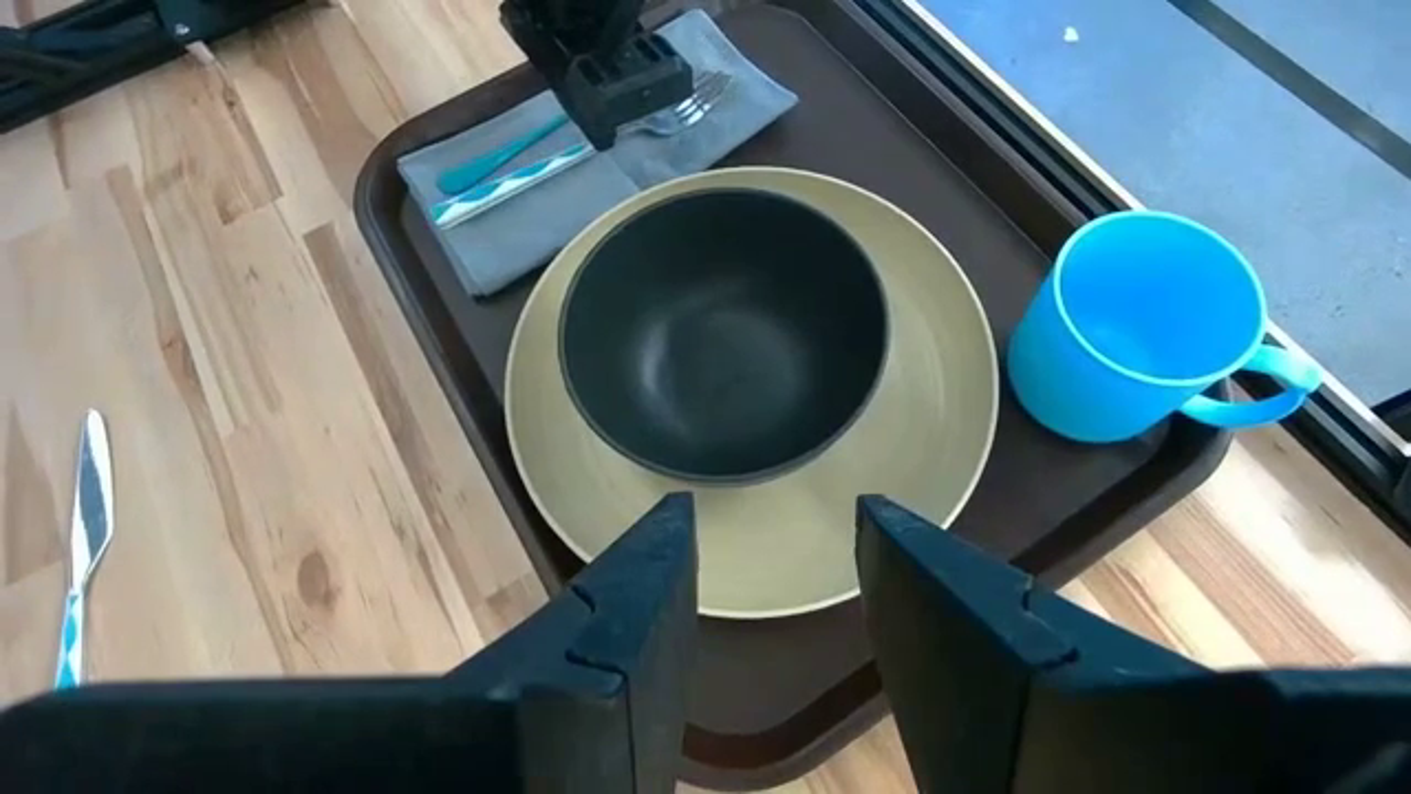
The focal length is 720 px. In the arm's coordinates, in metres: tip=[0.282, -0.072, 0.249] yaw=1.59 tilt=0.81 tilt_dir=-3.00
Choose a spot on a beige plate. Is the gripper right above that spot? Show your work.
Beige plate: at (909, 453)
Spot straight below the gripper: (811, 673)
Offset right in the image ≈ 0.056 m
Offset up in the image ≈ 0.104 m
Image right, in the arm's axes = (cos(yaw), sin(yaw)) = (cos(1.59), sin(1.59)) = (-0.019, 1.000)
Image up, in the arm's axes = (-sin(yaw), cos(yaw)) = (-1.000, -0.019)
Move = offset right × image right + offset up × image up = 0.056 × (-0.019, 1.000) + 0.104 × (-1.000, -0.019) = (-0.105, 0.054) m
New position = tip + move = (0.282, -0.072) + (-0.105, 0.054) = (0.177, -0.018) m
Distance to move = √((-0.105)² + 0.054²) = 0.118 m
Lined up (within 0.02 m)? 0.118 ≥ 0.02, so no
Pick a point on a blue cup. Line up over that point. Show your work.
Blue cup: at (1138, 329)
Spot straight below the gripper: (811, 673)
Offset right in the image ≈ 0.176 m
Offset up in the image ≈ 0.162 m
Image right, in the arm's axes = (cos(yaw), sin(yaw)) = (cos(1.59), sin(1.59)) = (-0.019, 1.000)
Image up, in the arm's axes = (-sin(yaw), cos(yaw)) = (-1.000, -0.019)
Move = offset right × image right + offset up × image up = 0.176 × (-0.019, 1.000) + 0.162 × (-1.000, -0.019) = (-0.165, 0.173) m
New position = tip + move = (0.282, -0.072) + (-0.165, 0.173) = (0.117, 0.101) m
Distance to move = √((-0.165)² + 0.173²) = 0.239 m
Lined up before moving (within 0.02 m)? 0.239 ≥ 0.02, so no
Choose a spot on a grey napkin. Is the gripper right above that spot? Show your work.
Grey napkin: at (508, 241)
Spot straight below the gripper: (811, 673)
Offset right in the image ≈ -0.170 m
Offset up in the image ≈ 0.246 m
Image right, in the arm's axes = (cos(yaw), sin(yaw)) = (cos(1.59), sin(1.59)) = (-0.019, 1.000)
Image up, in the arm's axes = (-sin(yaw), cos(yaw)) = (-1.000, -0.019)
Move = offset right × image right + offset up × image up = -0.170 × (-0.019, 1.000) + 0.246 × (-1.000, -0.019) = (-0.243, -0.175) m
New position = tip + move = (0.282, -0.072) + (-0.243, -0.175) = (0.039, -0.247) m
Distance to move = √((-0.243)² + (-0.175)²) = 0.299 m
Lined up (within 0.02 m)? 0.299 ≥ 0.02, so no
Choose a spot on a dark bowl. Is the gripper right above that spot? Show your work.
Dark bowl: at (722, 327)
Spot straight below the gripper: (811, 673)
Offset right in the image ≈ -0.038 m
Offset up in the image ≈ 0.171 m
Image right, in the arm's axes = (cos(yaw), sin(yaw)) = (cos(1.59), sin(1.59)) = (-0.019, 1.000)
Image up, in the arm's axes = (-sin(yaw), cos(yaw)) = (-1.000, -0.019)
Move = offset right × image right + offset up × image up = -0.038 × (-0.019, 1.000) + 0.171 × (-1.000, -0.019) = (-0.170, -0.041) m
New position = tip + move = (0.282, -0.072) + (-0.170, -0.041) = (0.112, -0.113) m
Distance to move = √((-0.170)² + (-0.041)²) = 0.175 m
Lined up (within 0.02 m)? 0.175 ≥ 0.02, so no
